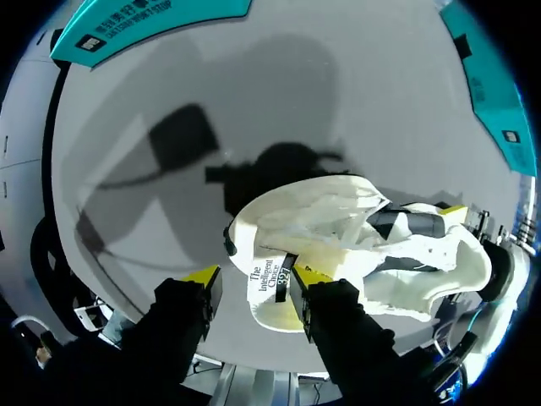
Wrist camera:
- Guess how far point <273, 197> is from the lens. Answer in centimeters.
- about 14.7 cm
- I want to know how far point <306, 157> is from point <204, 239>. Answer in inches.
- about 5.8 in
